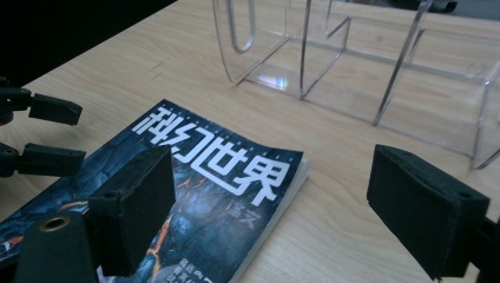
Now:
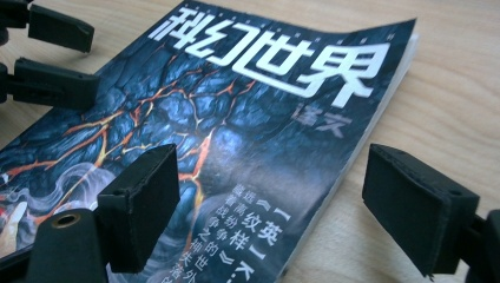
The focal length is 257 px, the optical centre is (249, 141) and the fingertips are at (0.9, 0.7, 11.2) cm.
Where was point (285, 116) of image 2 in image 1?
[221, 208]
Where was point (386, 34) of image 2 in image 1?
[289, 157]
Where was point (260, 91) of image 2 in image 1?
[207, 186]
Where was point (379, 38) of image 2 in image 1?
[285, 158]
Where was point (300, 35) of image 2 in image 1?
[240, 144]
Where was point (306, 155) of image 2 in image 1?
[229, 239]
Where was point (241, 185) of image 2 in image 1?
[185, 259]
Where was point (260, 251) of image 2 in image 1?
out of view
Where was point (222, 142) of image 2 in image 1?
[177, 225]
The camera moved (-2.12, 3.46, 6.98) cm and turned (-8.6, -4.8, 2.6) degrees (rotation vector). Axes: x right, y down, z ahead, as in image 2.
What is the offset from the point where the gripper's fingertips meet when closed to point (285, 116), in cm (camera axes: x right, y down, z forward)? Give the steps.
In image 1: (221, 208)
Lens distortion: small
With the camera's turn undone = (221, 208) rotated by (8.6, 4.8, -2.6) degrees = (245, 168)
Disparity in y = 168 - 116 = 52 px
Pixels from centre = 168 - 141 = 27 px
Depth = (focal length * move down - pixels from centre * move ahead) / disparity = (257 * 3.46 - 27 * 6.98) / 52 = (889.22 - 188.46) / 52 = 700.76 / 52 = 13.5 cm
Right of the camera = (x - centre x) * depth / focal length = (285 - 249) * 13.5 / 257 = 1.9 cm
Down from the camera = (y - centre y) * depth / focal length = (116 - 141) * 13.5 / 257 = -1.3 cm
Offset = (right, down, depth) - fingertips = (1.9, -1.3, 13.5) - (0.9, 0.7, 11.2) = (1.0, -2.0, 2.3) cm
Is that point where the fingertips would close? no
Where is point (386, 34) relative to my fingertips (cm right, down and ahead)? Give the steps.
In image 1: (289, 157)
Lens distortion: small
With the camera's turn undone = (289, 157) rotated by (8.6, 4.8, -2.6) degrees = (311, 116)
Disparity in y = 116 - 34 = 82 px
Pixels from centre = 116 - 141 = -25 px
Depth = (focal length * move down - pixels from centre * move ahead) / disparity = (257 * 3.46 - (-25) * 6.98) / 82 = (889.22 - (-174.5)) / 82 = 1063.72 / 82 = 13.0 cm
Right of the camera = (x - centre x) * depth / focal length = (386 - 249) * 13.0 / 257 = 6.9 cm
Down from the camera = (y - centre y) * depth / focal length = (34 - 141) * 13.0 / 257 = -5.4 cm
Offset = (right, down, depth) - fingertips = (6.9, -5.4, 13.0) - (0.9, 0.7, 11.2) = (6.0, -6.1, 1.8) cm
Is that point where the fingertips would close? no
